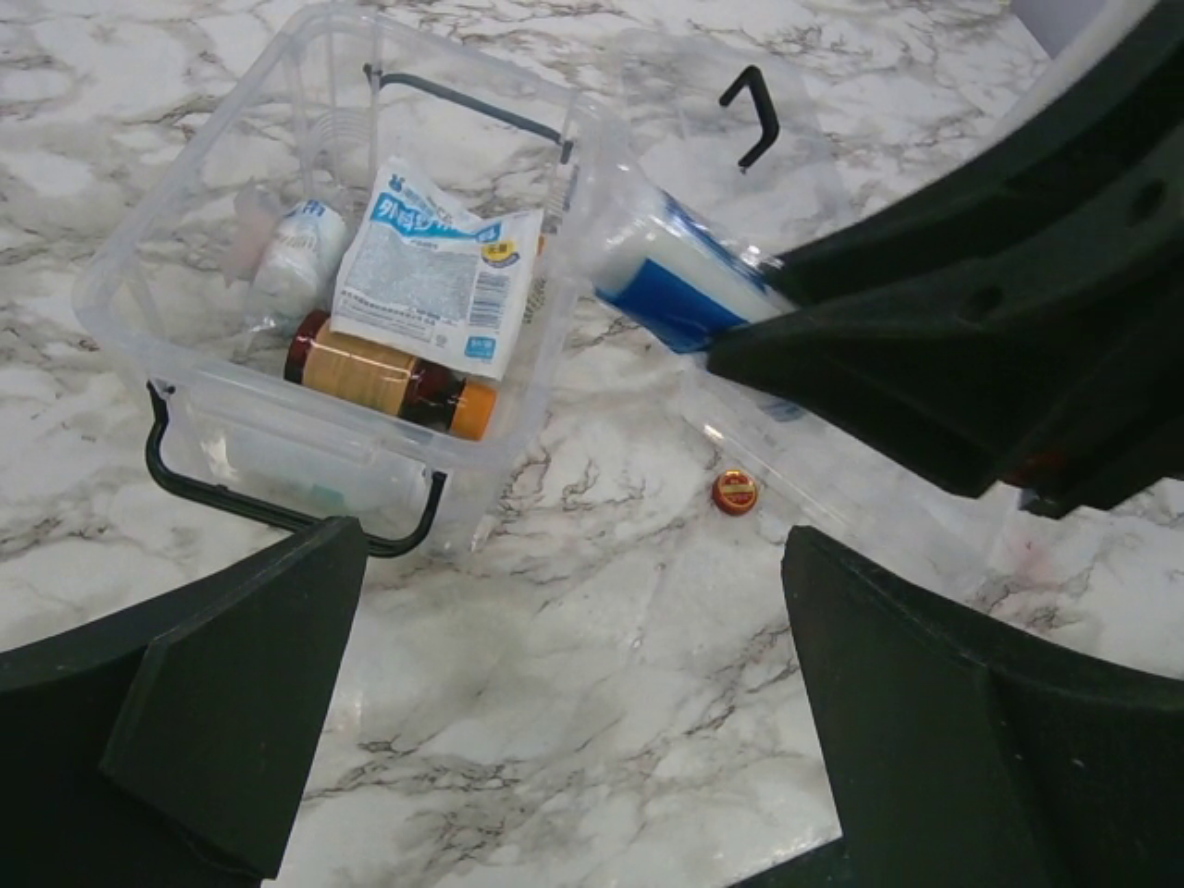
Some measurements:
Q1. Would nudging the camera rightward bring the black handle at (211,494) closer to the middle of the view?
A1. No

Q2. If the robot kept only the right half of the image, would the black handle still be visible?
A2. No

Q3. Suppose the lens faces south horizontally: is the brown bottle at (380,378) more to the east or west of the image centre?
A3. East

